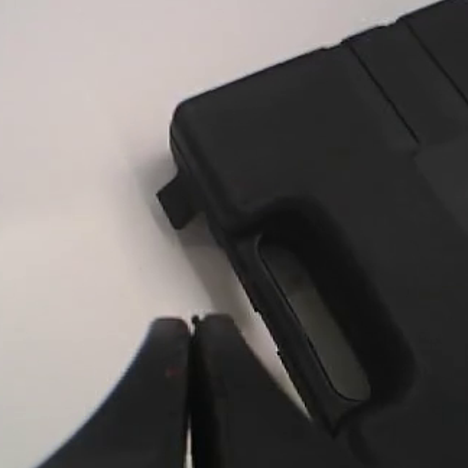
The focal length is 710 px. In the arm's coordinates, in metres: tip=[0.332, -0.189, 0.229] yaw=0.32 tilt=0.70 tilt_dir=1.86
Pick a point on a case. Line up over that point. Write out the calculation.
Case: at (419, 240)
Spot straight below the gripper: (177, 439)
Error right in the image ≈ 0.114 m
Error up in the image ≈ 0.087 m
Image right, in the arm's axes = (cos(yaw), sin(yaw)) = (cos(0.32), sin(0.32)) = (0.949, 0.315)
Image up, in the arm's axes = (-sin(yaw), cos(yaw)) = (-0.315, 0.949)
Move = error right * image right + error up * image up = 0.114 * (0.949, 0.315) + 0.087 * (-0.315, 0.949) = (0.081, 0.118) m
Goal = tip + move = (0.332, -0.189) + (0.081, 0.118) = (0.413, -0.071) m
Distance to move = sqrt(0.081^2 + 0.118^2) = 0.143 m
Lined up to begin with (within 0.02 m)? 0.143 >= 0.02, so no
